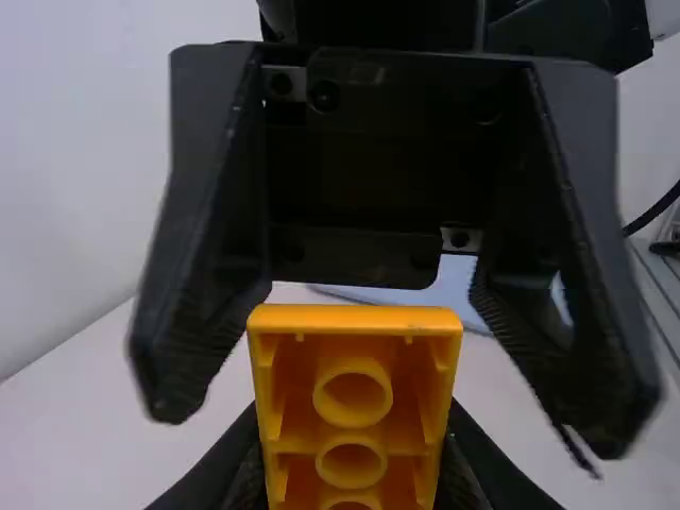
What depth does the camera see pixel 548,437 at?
15.8 inches
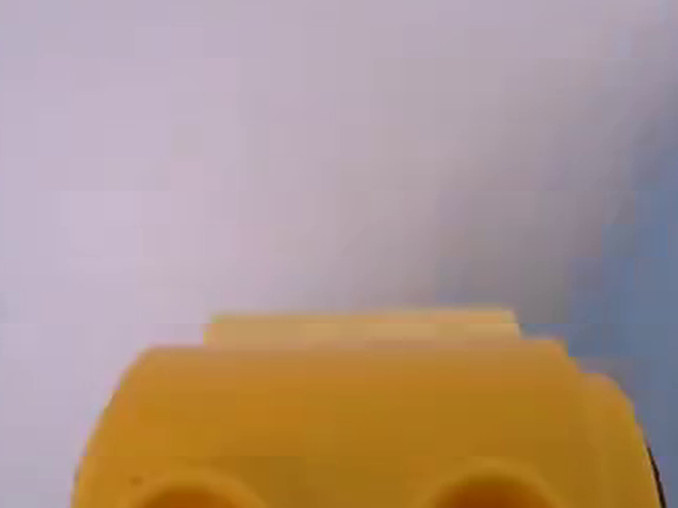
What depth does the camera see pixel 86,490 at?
2.5 inches
